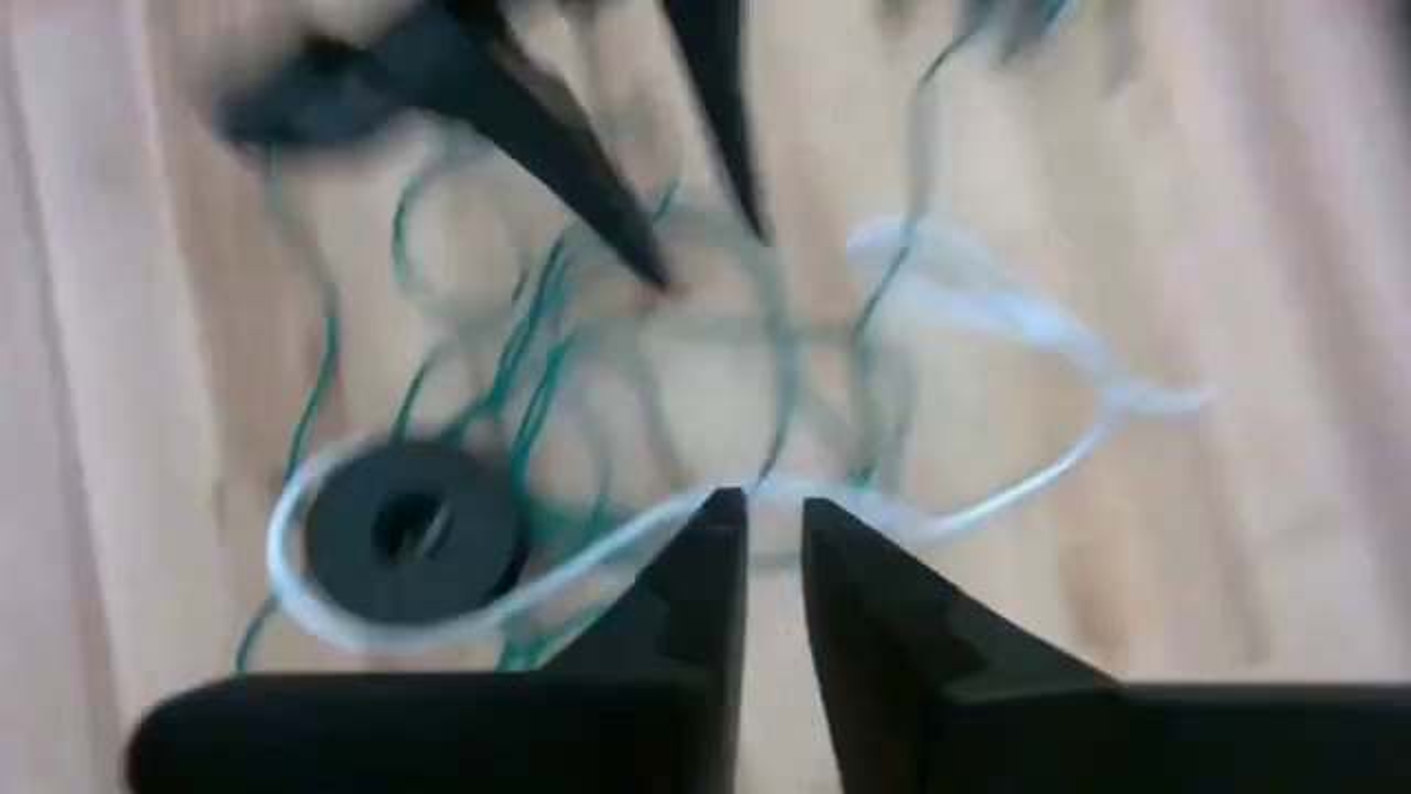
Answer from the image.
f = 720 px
The width across the small black spool near (413, 526) works out to 68mm.
The distance from the camera to the small black spool near (413, 526) is 238mm.
